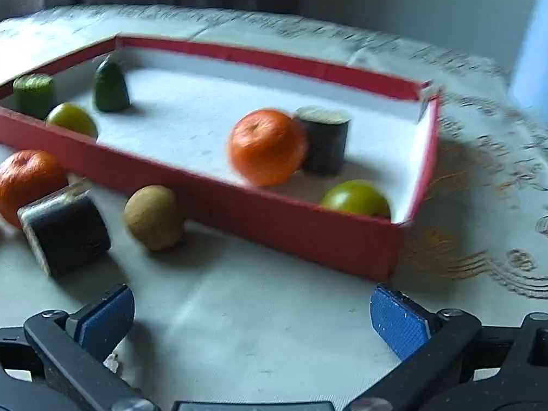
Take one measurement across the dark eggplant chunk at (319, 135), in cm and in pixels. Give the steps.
Real size ≈ 4.0 cm
Opposite edges: (314, 174), (324, 109)
Size in the image = sqrt((324 - 314)^2 + (174 - 109)^2) = 66 px
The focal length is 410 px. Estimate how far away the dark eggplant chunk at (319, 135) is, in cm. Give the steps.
Distance = focal length * real size / size in the image = 410 * 4.0 / 66 = 24.8 cm
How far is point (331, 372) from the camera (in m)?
0.14
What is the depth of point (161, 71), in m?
0.38
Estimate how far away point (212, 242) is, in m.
0.19
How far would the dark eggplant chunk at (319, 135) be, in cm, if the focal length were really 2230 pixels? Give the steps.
Distance = focal length * real size / size in the image = 2230 * 4.0 / 66 = 135.2 cm
